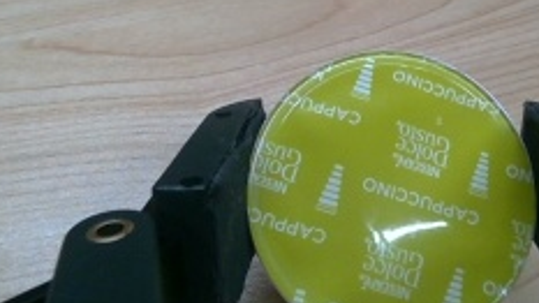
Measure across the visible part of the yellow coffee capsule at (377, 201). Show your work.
Actual span ≈ 4.9 cm
Endpoints: (248, 201), (533, 201)
Span in pixels = 533 − 248 = 285 px
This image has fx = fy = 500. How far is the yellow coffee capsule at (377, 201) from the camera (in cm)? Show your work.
Distance = focal length × actual span / span in pixels = 500 × 4.9 / 285 = 8.6 cm
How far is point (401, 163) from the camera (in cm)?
8.6
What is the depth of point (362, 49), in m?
0.159
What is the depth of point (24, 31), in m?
0.150
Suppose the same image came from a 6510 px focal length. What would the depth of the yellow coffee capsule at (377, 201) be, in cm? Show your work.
Distance = focal length × actual span / span in pixels = 6510 × 4.9 / 285 = 111.9 cm
